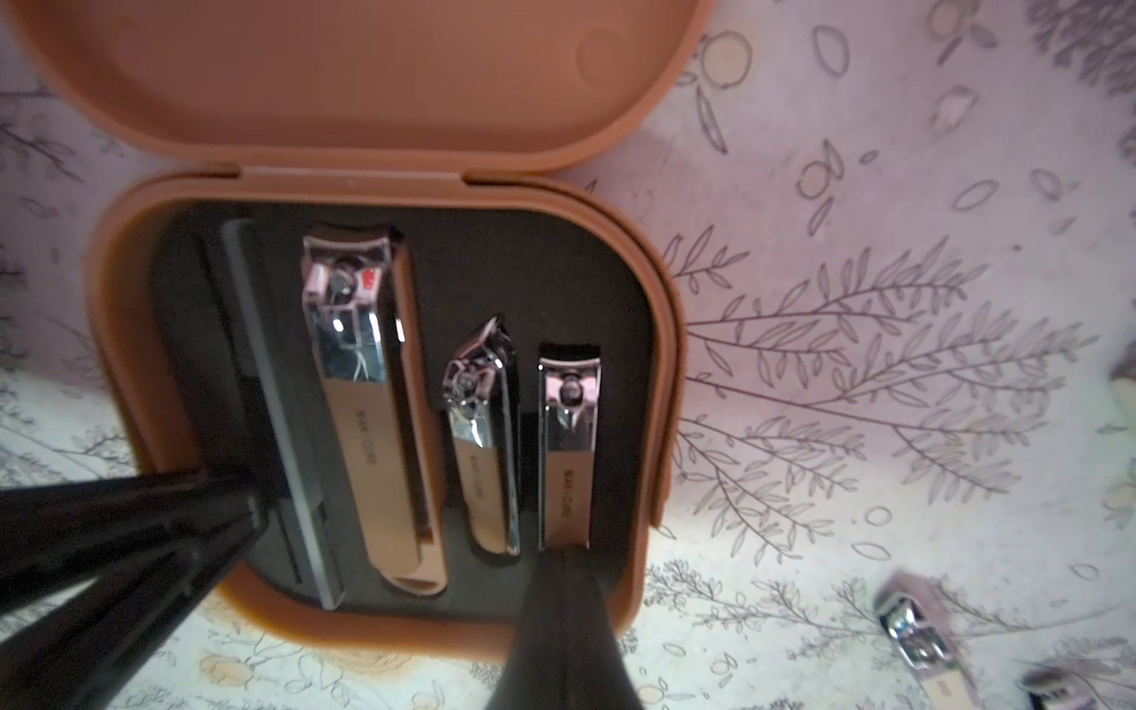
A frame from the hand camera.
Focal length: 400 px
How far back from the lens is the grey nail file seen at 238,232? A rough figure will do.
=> 7 centimeters, roughly.
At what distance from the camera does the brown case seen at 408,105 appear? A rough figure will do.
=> 7 centimeters.
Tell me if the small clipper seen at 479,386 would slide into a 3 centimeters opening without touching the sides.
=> yes
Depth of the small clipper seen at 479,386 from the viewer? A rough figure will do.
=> Its depth is about 8 centimeters.
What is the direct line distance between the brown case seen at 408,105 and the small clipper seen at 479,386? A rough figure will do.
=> Approximately 5 centimeters.
